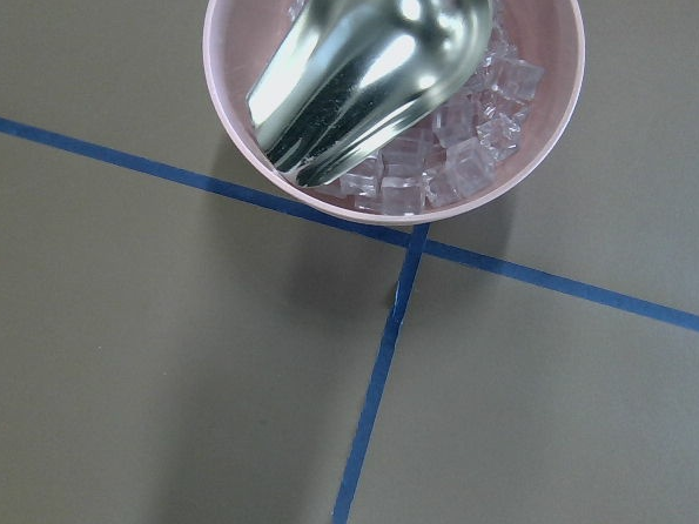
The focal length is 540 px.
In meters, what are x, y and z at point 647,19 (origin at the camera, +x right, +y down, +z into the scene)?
(0.216, -0.176, 0.393)

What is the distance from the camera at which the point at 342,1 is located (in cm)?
30.0

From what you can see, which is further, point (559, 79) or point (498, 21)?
point (498, 21)

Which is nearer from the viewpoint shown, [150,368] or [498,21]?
[498,21]

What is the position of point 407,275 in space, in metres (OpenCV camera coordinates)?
(0.039, 0.009, 0.363)

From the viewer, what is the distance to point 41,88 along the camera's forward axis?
384 mm

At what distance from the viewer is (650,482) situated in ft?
1.125

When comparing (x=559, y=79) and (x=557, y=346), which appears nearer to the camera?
(x=559, y=79)

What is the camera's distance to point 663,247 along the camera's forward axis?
36.6cm

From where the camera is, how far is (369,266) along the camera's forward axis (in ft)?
1.196

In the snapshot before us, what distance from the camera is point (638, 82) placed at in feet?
1.262

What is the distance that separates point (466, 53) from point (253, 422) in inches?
10.07

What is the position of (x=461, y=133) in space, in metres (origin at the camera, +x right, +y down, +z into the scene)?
(0.067, -0.078, 0.327)

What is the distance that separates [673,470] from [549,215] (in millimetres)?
180

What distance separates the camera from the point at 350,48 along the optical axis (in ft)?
0.994

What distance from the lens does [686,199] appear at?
1.219 feet

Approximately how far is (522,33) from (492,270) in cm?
14.9

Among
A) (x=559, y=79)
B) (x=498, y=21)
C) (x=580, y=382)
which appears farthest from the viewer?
(x=580, y=382)

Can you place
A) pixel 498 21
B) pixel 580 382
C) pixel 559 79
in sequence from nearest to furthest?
pixel 559 79 < pixel 498 21 < pixel 580 382

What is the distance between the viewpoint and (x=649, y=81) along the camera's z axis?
1.262ft

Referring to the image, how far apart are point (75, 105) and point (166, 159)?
0.077 metres

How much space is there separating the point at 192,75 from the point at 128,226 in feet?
0.380

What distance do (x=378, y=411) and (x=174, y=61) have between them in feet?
0.924
